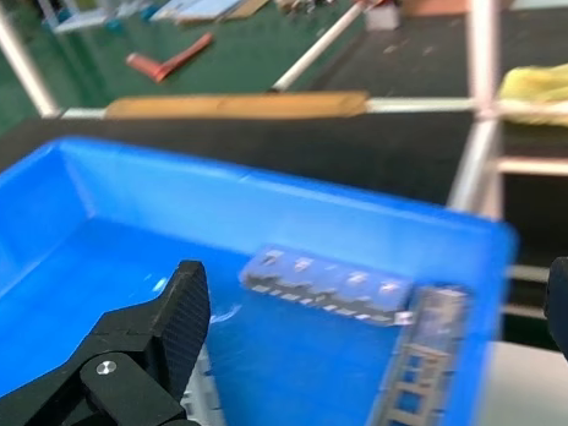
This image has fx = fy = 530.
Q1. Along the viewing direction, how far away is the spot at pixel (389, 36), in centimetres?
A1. 140.0cm.

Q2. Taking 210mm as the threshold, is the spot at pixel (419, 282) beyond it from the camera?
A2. Yes.

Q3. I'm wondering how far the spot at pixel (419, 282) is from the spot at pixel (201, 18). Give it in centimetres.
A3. 415.3cm.

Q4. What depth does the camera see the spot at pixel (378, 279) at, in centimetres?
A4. 37.1cm.

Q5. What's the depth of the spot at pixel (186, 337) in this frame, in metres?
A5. 0.140m.

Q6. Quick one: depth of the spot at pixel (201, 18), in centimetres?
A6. 417.8cm.

